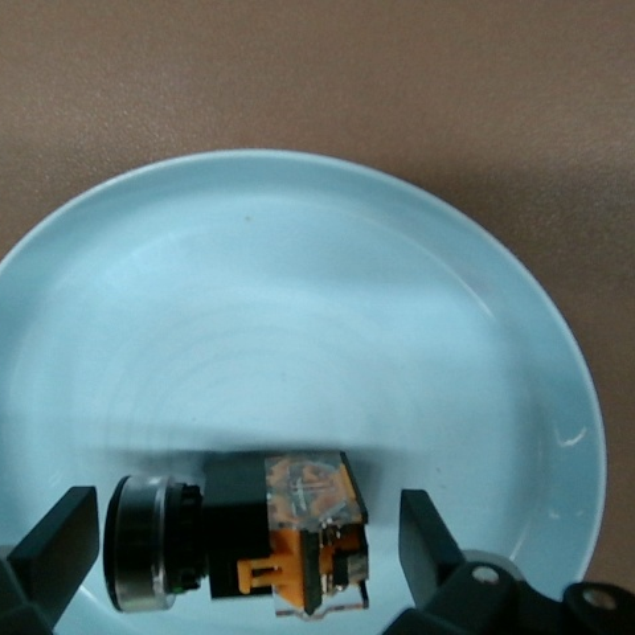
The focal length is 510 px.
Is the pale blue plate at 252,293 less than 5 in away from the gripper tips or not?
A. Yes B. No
A
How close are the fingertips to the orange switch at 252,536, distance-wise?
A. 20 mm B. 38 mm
B
